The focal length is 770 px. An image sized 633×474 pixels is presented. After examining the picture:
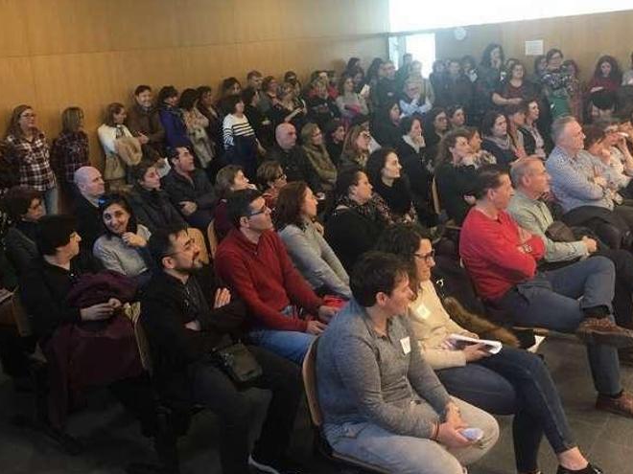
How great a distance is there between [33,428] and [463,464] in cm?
222

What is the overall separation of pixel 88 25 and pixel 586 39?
21.5 feet

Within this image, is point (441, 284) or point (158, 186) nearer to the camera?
point (441, 284)

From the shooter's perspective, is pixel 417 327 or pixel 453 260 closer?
pixel 417 327

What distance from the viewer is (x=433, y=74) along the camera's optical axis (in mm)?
10666

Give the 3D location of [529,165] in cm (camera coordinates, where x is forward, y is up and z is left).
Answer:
(419, 39, -115)

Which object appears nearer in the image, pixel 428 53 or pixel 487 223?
pixel 487 223

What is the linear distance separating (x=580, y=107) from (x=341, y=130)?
406 centimetres

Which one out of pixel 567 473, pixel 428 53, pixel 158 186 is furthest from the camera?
pixel 428 53

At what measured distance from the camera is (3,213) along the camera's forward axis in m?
6.01

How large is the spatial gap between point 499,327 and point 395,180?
74.6 inches

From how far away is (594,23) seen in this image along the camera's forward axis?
10263 mm

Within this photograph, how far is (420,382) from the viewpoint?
2.79m

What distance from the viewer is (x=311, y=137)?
21.5 ft

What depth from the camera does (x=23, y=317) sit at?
3517mm

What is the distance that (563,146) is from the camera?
522 cm

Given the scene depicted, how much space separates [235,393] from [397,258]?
903 millimetres

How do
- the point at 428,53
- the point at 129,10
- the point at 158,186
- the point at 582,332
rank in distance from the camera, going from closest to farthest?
the point at 582,332
the point at 158,186
the point at 129,10
the point at 428,53

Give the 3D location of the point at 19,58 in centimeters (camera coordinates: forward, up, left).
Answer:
(671, 159, 264)

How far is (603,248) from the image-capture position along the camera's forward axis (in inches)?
170

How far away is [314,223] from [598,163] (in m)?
2.33

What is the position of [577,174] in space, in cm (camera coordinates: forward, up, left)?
(511, 41, -171)

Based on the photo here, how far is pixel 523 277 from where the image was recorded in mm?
3723
